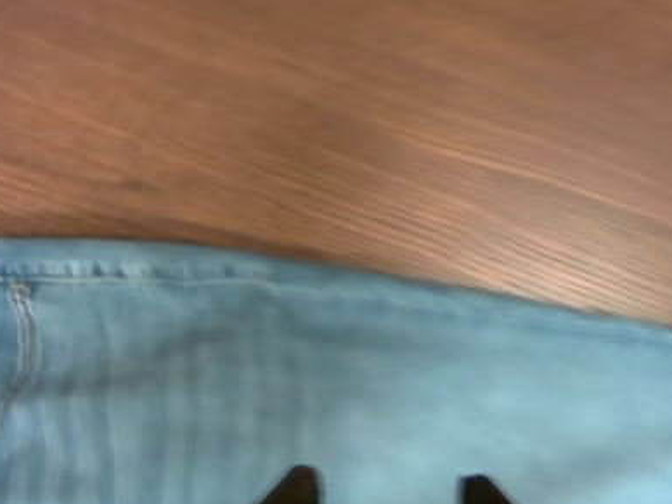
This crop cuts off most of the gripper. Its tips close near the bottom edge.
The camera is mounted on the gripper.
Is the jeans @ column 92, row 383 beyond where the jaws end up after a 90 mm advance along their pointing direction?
yes
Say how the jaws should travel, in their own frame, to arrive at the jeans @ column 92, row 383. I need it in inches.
left 7.0 in / down 4.7 in / forward 8.0 in
